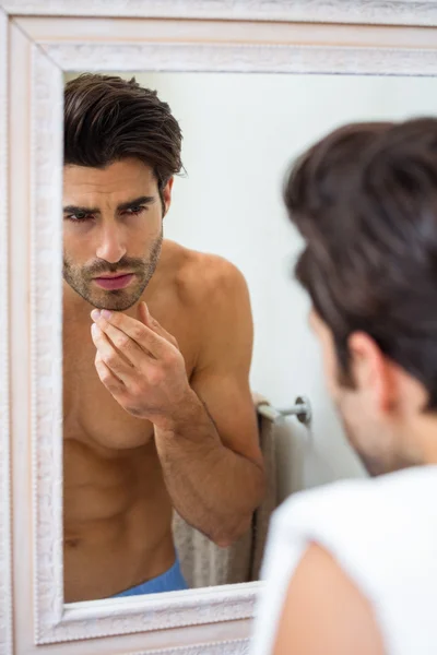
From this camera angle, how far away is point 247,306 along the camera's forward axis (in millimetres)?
1018

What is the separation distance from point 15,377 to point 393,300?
55 cm

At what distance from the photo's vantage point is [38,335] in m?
0.96

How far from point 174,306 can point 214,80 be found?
293 millimetres

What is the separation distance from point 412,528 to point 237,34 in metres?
0.68

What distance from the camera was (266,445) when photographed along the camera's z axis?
1.05 m

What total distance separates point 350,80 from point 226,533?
2.08ft

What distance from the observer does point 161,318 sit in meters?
0.99

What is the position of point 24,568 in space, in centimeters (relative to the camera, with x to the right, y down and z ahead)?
(-25, 32, 101)

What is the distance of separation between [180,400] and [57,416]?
160mm

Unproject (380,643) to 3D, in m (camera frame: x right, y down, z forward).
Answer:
(0.12, 0.22, 0.54)

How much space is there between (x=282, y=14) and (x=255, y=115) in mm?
132

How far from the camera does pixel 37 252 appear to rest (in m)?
0.95

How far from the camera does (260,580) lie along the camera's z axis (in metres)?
1.08

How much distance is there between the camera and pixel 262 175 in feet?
3.27

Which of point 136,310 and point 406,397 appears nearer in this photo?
point 406,397

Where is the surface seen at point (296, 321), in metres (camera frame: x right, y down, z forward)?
(0.11, -0.01, 1.04)

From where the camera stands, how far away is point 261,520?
106cm

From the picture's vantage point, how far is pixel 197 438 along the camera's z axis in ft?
3.35

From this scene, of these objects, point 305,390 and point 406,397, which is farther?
point 305,390
